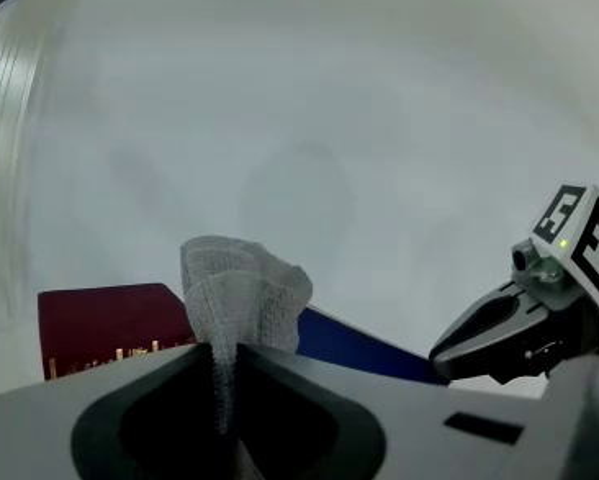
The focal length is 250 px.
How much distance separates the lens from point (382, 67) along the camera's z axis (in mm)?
472

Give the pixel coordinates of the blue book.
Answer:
(365,349)

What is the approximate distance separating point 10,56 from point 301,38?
116.6cm

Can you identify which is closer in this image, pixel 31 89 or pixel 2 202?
pixel 31 89

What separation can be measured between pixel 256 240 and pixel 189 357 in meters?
0.443

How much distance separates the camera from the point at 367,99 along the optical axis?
48.2 centimetres

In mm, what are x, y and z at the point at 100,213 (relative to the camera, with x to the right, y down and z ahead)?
(-508, -63, 501)

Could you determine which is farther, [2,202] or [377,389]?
[2,202]

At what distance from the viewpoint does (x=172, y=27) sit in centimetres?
43.3

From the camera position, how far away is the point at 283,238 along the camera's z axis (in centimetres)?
52.2

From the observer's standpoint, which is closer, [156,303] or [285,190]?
[156,303]

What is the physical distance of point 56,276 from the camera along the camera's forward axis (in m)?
0.526

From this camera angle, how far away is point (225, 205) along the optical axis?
50.8 cm

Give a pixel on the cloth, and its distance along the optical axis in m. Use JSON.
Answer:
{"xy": [241, 287], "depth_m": 0.106}

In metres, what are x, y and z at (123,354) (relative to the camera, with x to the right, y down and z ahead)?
(-0.196, 0.144, 0.230)

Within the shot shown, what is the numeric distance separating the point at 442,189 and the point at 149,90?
69.8 cm

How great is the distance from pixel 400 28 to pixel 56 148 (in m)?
0.968

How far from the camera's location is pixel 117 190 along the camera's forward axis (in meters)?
0.494

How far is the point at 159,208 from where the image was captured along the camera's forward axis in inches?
19.87
